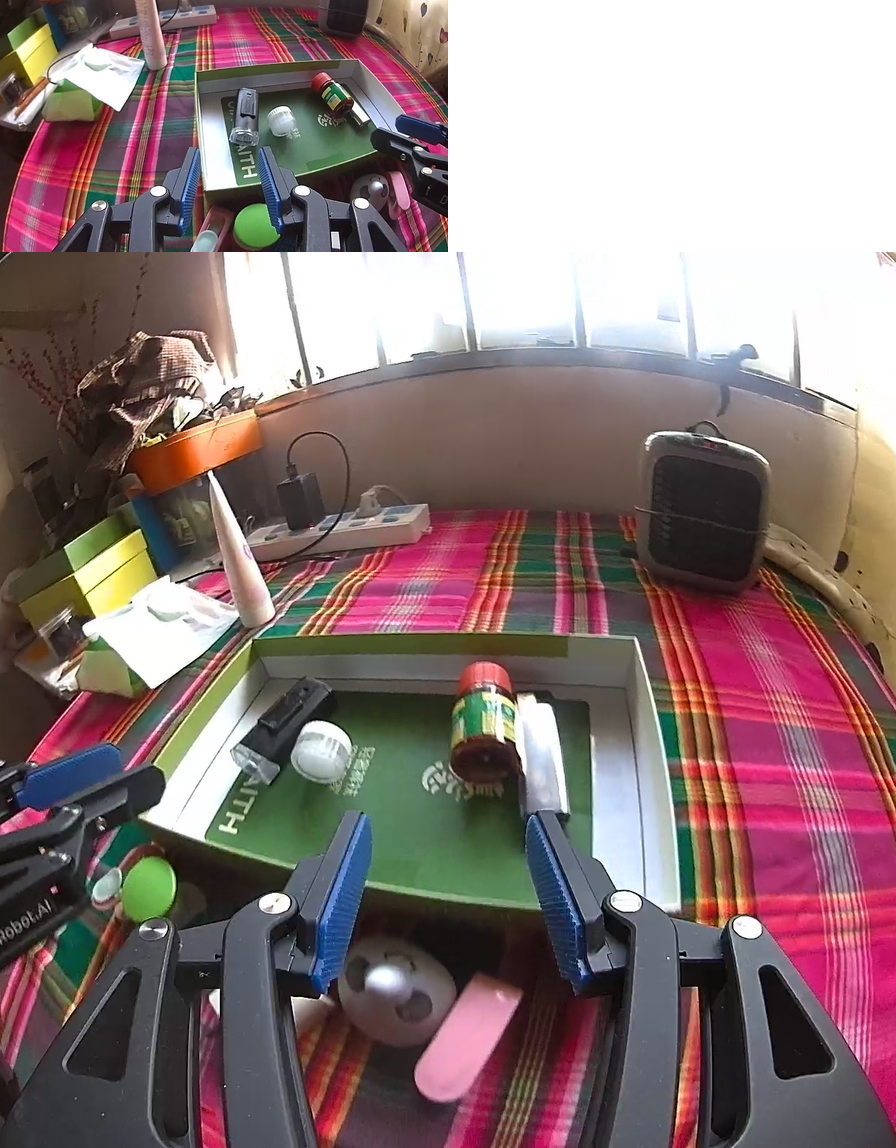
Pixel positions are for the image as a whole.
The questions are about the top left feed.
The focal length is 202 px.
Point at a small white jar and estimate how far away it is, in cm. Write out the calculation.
Pixel: (280, 122)
Edge pixels: (269, 128), (293, 116)
Size in pixels = sqrt((293 - 269)^2 + (128 - 116)^2) = 27 px
Actual size ≈ 2.7 cm
Distance from the camera = focal length * actual size / size in pixels = 202 * 2.7 / 27 = 20.2 cm
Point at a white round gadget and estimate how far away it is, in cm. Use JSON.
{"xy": [370, 188], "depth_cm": 13.3}
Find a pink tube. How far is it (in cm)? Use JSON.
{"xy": [150, 25], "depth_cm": 25.2}
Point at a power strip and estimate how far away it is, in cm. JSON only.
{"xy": [170, 18], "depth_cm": 40.5}
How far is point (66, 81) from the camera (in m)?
0.187
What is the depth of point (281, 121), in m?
0.189
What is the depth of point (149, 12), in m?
0.238
